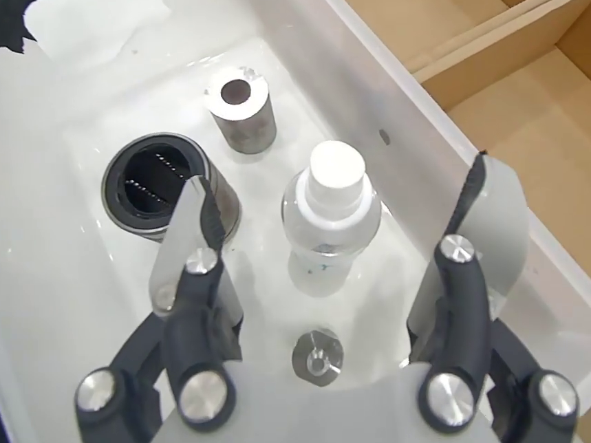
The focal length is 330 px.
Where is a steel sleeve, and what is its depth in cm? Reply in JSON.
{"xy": [242, 115], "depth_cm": 19.1}
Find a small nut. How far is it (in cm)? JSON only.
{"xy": [318, 357], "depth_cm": 19.2}
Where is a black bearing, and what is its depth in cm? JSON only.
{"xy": [148, 190], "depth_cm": 17.9}
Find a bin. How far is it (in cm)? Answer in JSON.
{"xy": [393, 126], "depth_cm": 17.2}
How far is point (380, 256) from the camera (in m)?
0.217
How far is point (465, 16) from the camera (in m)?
0.290
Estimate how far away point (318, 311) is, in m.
0.205
